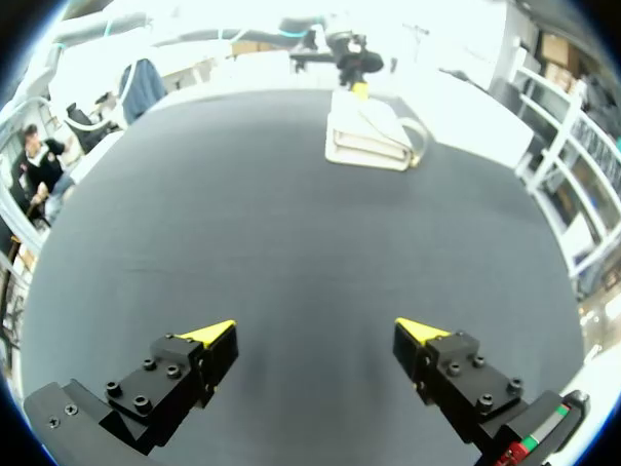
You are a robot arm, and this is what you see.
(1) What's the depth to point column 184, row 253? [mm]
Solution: ~230 mm.
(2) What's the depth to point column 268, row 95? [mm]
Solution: ~548 mm.
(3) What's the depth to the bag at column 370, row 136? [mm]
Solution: ~295 mm.
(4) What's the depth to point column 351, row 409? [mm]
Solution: ~142 mm.
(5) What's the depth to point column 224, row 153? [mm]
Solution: ~352 mm.
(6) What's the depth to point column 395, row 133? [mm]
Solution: ~318 mm.
